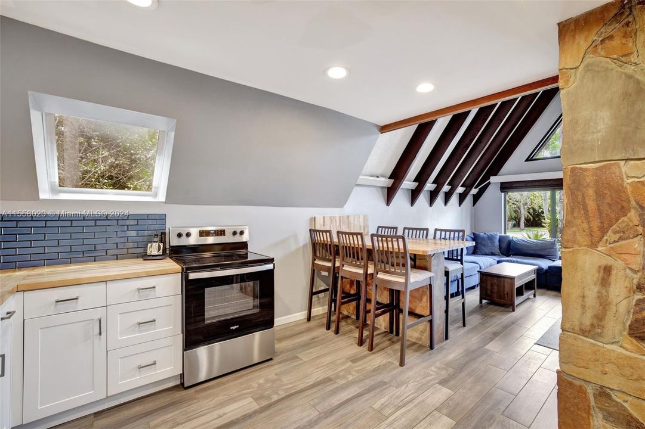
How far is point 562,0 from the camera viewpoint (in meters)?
1.50

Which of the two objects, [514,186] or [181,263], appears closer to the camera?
[181,263]

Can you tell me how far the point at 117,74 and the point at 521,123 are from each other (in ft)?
21.6

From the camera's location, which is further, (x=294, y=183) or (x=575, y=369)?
(x=294, y=183)

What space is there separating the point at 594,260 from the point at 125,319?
2.82 m

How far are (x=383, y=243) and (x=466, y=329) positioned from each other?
1.54 metres

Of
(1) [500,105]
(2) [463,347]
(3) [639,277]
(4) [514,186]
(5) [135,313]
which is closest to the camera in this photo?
(3) [639,277]

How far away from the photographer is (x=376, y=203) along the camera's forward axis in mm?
4871

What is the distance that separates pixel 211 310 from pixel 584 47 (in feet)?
9.57

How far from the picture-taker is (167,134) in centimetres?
262

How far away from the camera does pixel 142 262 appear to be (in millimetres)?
2426

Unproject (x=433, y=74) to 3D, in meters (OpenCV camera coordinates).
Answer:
(0.87, -1.09, 2.32)

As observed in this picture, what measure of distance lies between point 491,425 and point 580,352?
2.31ft

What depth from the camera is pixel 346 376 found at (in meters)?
2.38

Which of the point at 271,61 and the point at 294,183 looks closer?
the point at 271,61

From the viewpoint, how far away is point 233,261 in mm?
2480

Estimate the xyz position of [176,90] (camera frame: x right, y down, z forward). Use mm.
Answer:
(-1148, -972, 2334)

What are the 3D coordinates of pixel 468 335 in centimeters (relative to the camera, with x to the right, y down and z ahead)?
(155, 129, 316)

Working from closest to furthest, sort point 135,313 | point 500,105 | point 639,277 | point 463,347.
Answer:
point 639,277 → point 135,313 → point 463,347 → point 500,105

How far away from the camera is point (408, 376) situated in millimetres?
2371

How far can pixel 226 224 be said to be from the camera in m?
3.15

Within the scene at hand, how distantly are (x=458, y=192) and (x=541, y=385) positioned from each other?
5056 mm

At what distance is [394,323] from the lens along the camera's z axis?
10.4ft
